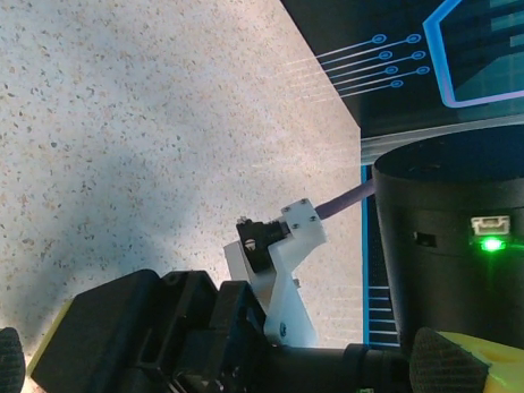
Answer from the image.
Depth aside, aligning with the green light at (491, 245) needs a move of 61 millimetres to the right and 18 millimetres up.
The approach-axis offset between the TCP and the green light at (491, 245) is 15 millimetres.
